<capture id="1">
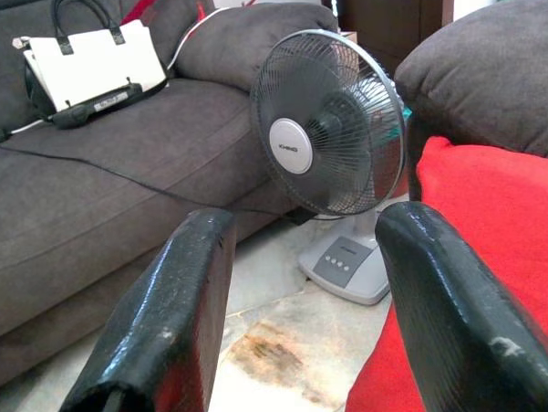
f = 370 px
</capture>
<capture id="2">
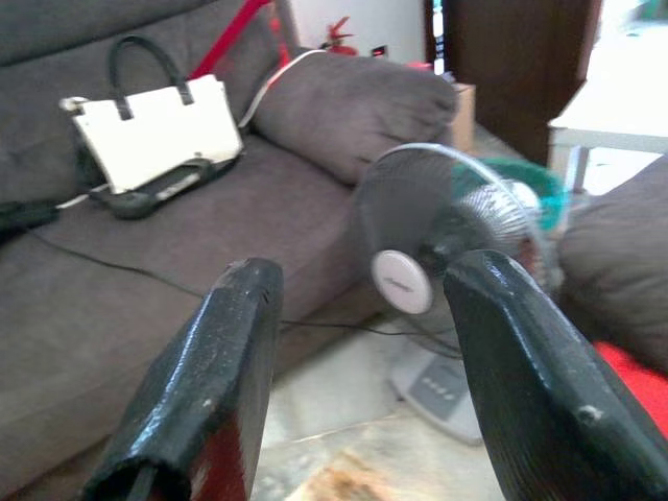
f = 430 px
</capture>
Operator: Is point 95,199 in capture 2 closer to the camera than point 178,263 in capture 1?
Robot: No.
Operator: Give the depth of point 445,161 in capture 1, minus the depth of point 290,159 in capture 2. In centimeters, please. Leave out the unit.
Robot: -49.5
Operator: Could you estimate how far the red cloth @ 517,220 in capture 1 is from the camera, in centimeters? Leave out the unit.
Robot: 32.9
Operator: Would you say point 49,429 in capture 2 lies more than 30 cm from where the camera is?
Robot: Yes.
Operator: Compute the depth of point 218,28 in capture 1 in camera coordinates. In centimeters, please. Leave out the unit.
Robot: 96.9
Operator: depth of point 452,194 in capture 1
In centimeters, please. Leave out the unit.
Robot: 37.9
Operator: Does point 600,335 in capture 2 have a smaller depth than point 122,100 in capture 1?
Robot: Yes.
